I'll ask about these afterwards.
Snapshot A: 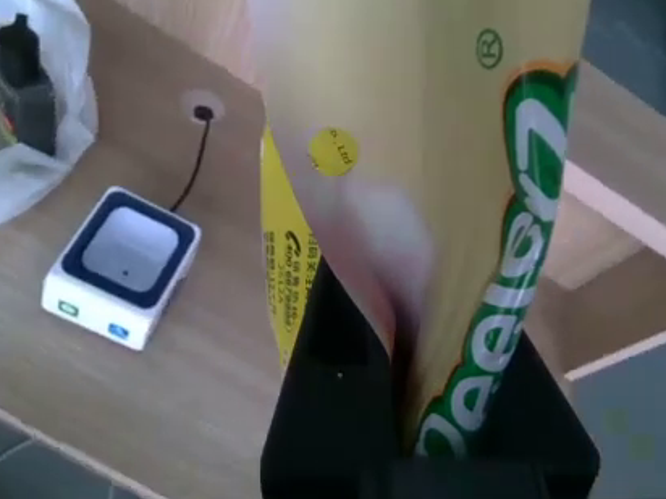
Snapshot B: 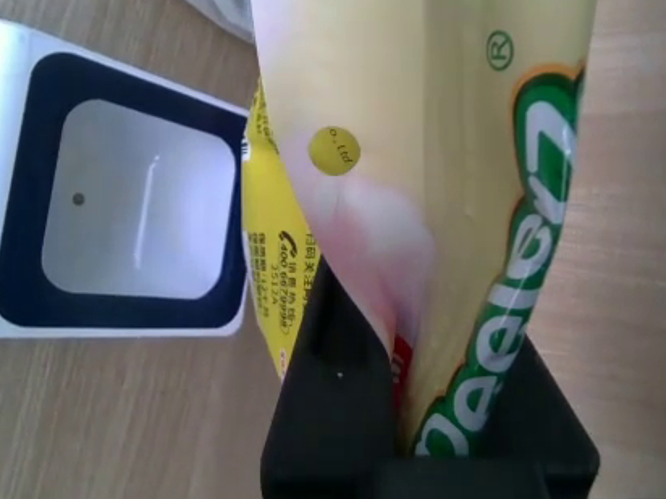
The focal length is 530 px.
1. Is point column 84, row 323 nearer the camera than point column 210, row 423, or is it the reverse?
point column 84, row 323
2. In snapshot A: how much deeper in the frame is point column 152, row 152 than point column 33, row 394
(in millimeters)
135
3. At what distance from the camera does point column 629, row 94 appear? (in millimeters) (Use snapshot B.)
367
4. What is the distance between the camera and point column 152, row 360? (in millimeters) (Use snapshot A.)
485
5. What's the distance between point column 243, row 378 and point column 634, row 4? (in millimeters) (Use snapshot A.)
3982
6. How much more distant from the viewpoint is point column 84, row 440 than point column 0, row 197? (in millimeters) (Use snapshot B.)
91
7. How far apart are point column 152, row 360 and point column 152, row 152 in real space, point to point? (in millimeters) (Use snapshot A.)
227
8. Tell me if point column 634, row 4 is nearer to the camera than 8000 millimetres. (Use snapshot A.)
yes
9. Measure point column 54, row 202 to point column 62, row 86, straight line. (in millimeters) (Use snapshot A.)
110
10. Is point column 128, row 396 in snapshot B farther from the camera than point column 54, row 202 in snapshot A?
no
